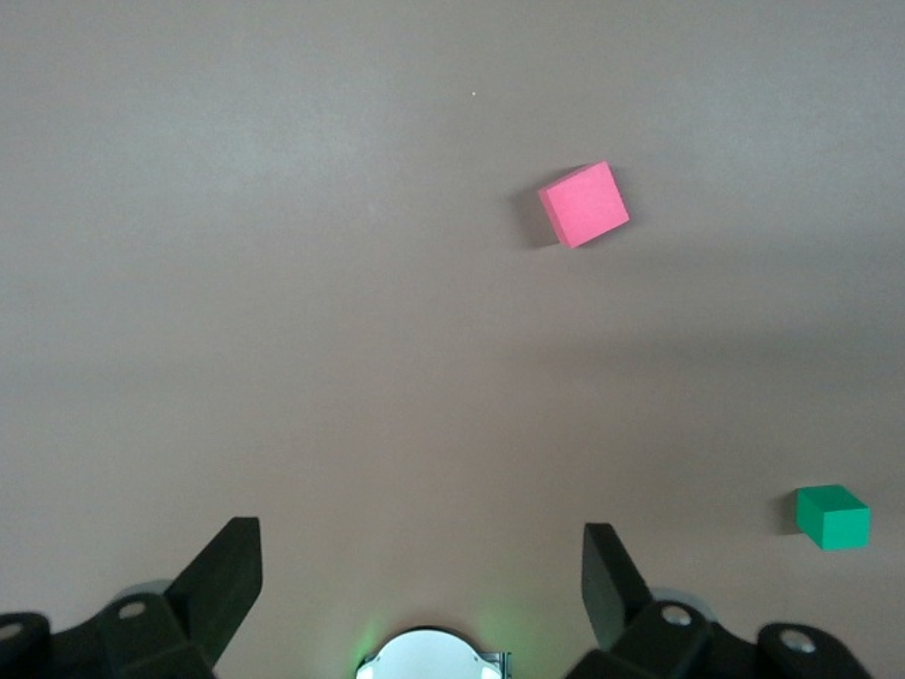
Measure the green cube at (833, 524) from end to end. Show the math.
True size ≈ 7.1 cm
Edges: (833, 485), (833, 549)
Size in the image = 549 - 485 = 64 px
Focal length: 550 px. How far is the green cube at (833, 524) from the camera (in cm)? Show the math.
Distance from the camera = focal length · true size / size in the image = 550 · 7.1 / 64 = 61.0 cm
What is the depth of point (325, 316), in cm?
59.1
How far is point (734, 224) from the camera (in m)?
0.56
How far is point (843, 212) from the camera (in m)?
0.55
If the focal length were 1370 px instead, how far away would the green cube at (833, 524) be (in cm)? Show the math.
Distance from the camera = focal length · true size / size in the image = 1370 · 7.1 / 64 = 152.0 cm
